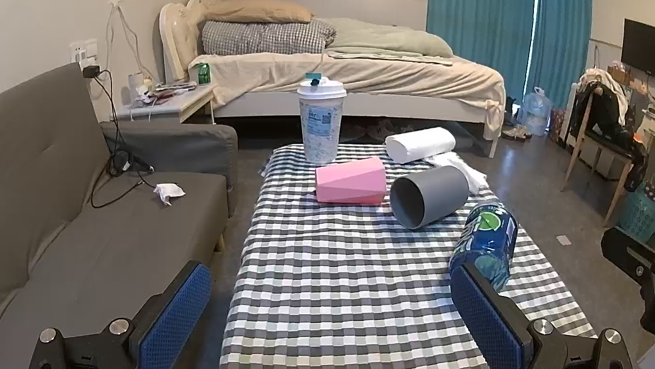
[request] If a robot that mixes up left and right were told to grab the one on the left in this view, which of the grey cup @ (429,195) or the lid would it grab?
[reply] the grey cup
[request] If I add a logo on one half, which half keeps it off the grey cup @ (429,195), left or right?
[reply] left
